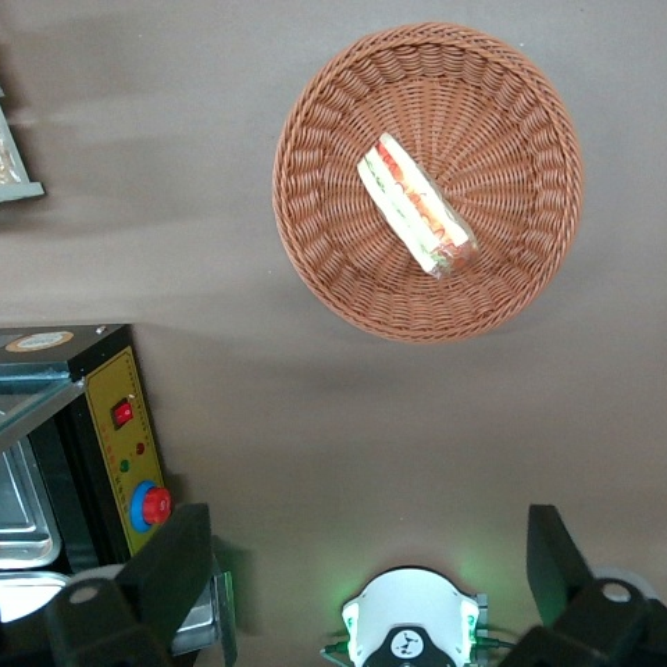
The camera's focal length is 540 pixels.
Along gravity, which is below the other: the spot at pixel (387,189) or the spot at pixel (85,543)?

spot at pixel (387,189)

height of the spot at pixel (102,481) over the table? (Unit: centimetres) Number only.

12.1

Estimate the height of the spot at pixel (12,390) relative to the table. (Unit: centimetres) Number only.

12.5

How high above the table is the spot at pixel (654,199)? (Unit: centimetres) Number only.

0.0

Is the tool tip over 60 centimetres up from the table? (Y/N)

N

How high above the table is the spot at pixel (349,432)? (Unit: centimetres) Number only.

0.0

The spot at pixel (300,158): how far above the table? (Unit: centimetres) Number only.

3.9

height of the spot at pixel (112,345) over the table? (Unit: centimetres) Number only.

4.6

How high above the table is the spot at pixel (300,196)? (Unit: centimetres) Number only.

3.4

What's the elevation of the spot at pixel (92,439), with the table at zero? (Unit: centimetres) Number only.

12.1

